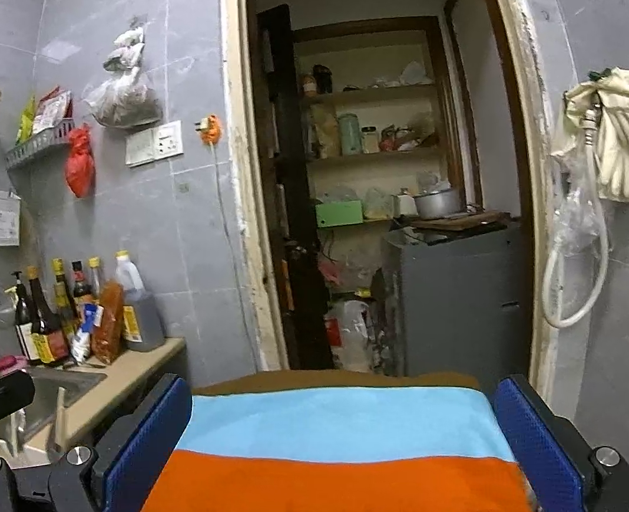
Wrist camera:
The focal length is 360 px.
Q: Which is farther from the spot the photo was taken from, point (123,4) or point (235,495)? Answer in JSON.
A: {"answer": "point (123,4)"}
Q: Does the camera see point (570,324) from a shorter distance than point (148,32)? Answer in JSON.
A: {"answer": true}
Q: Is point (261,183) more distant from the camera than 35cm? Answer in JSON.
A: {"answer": true}
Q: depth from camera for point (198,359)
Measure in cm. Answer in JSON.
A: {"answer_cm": 90.7}
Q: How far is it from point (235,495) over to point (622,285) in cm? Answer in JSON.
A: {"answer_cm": 82.1}
